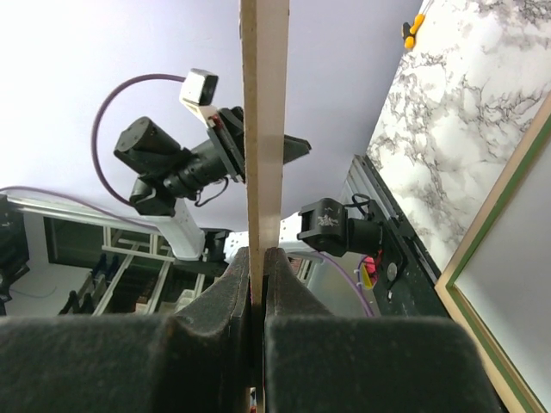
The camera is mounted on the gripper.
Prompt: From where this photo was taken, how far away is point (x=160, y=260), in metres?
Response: approximately 2.764 metres

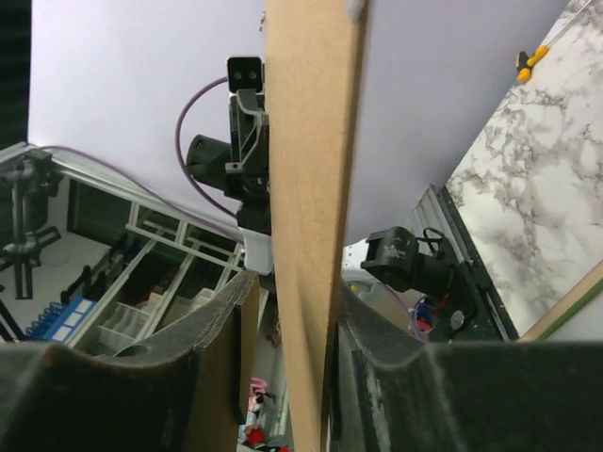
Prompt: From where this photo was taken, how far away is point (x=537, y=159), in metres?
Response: approximately 0.520 metres

